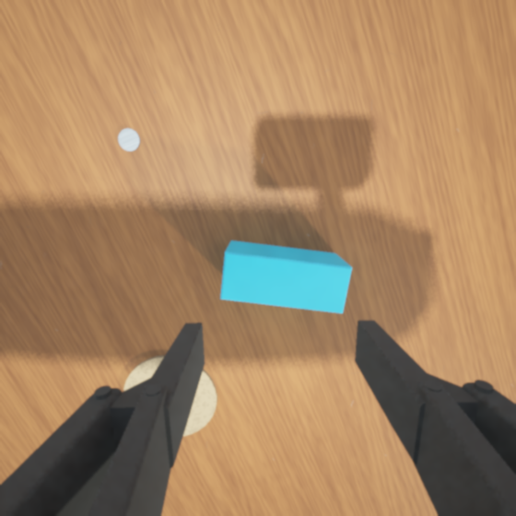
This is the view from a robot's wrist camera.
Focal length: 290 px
(1) Operator check: the coin located at (129, 139) left or right of TCP?
a: left
b: right
Solution: a
(2) wrist camera: gripper needs up or down to point at the coin located at (129, 139)?
a: down
b: up
Solution: b
(3) Before grasping the block located at (285, 276), what lateral and vertical alignment move is needed?
Solution: 0.4 in right and 0.2 in up
(4) Estimate the sideways and vertical offset of the surface at (369, 195) from the gripper's line of sight.
a: 3.5 in left and 2.6 in down
b: 3.5 in right and 2.6 in down
c: 3.5 in left and 2.6 in up
d: 3.5 in right and 2.6 in up
Solution: d
